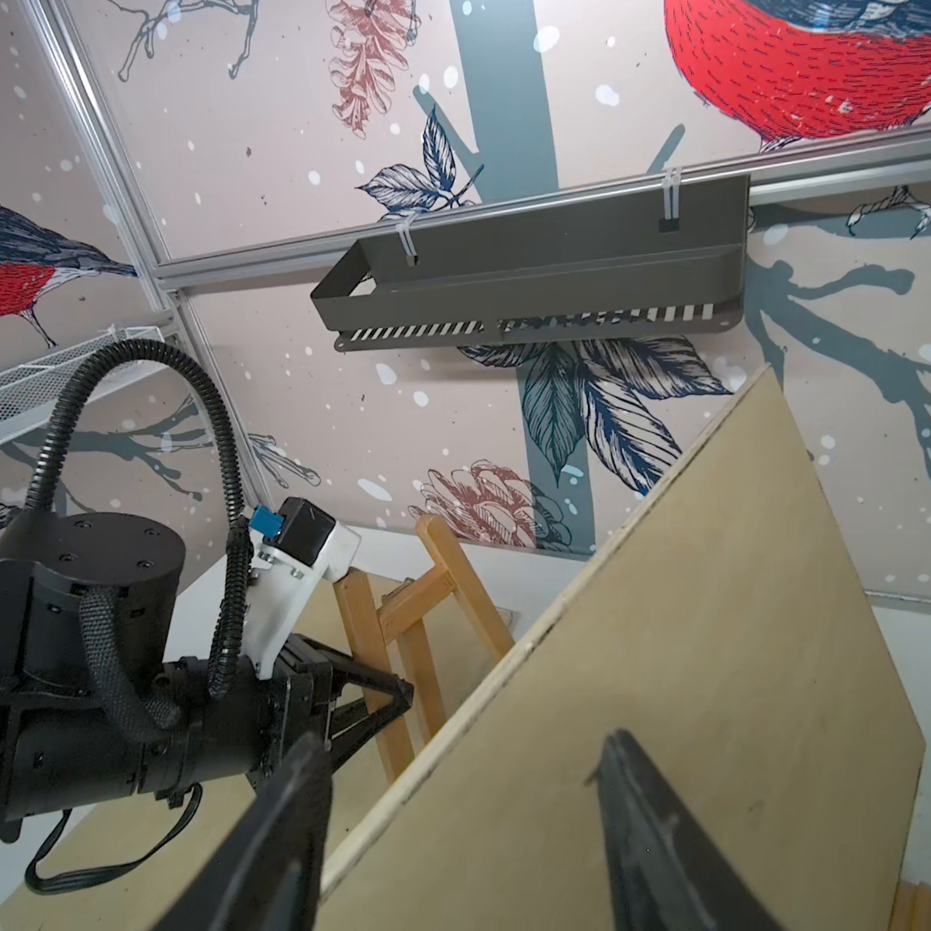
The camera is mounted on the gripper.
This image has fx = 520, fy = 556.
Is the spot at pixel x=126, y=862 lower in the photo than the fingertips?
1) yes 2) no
1) yes
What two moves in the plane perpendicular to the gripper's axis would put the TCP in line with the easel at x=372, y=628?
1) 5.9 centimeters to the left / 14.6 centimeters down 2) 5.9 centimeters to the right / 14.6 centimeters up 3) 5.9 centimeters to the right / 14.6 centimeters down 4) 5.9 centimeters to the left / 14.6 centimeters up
1) 5.9 centimeters to the left / 14.6 centimeters down
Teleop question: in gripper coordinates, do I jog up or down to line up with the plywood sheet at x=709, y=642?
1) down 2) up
1) down
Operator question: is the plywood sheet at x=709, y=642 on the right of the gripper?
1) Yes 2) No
1) Yes
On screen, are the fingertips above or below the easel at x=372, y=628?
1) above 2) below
2) below
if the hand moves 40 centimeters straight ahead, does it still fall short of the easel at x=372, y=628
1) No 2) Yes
1) No
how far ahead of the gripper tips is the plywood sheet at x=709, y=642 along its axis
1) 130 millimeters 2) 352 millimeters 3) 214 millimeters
1) 130 millimeters
